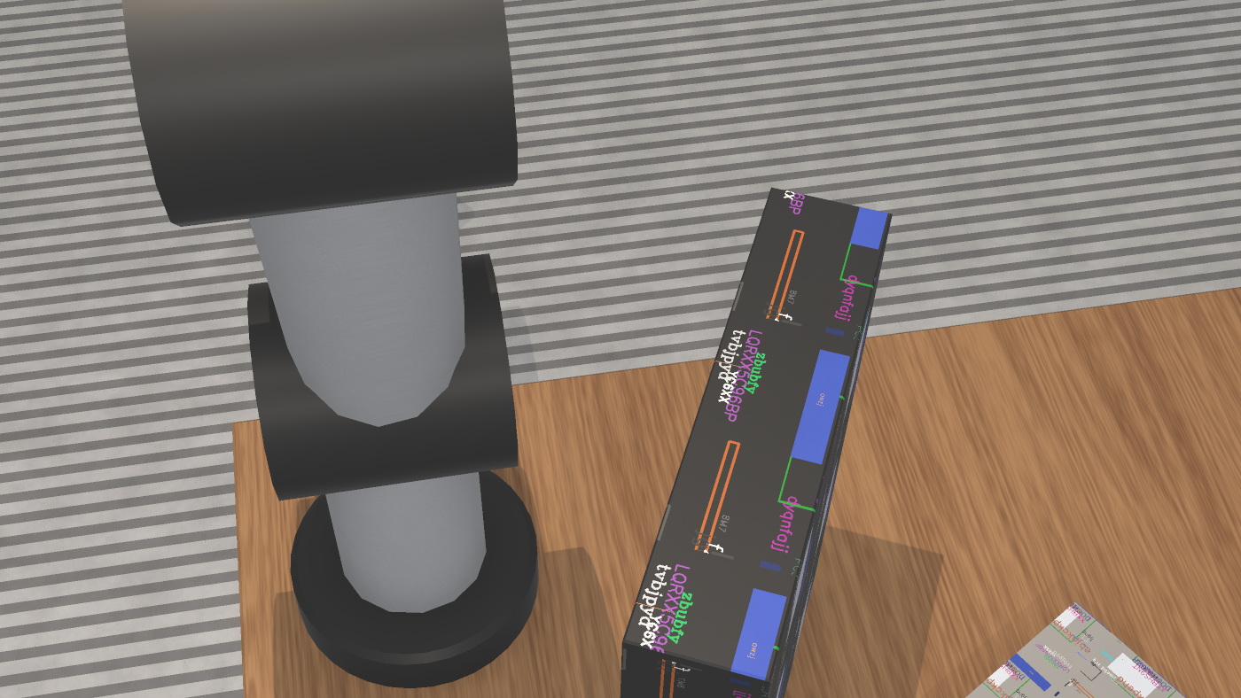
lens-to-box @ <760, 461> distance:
0.61 m
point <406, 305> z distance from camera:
0.62 m
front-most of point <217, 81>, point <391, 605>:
Point <217, 81>
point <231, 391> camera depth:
1.89 m
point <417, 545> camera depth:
0.81 m
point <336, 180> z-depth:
0.51 m
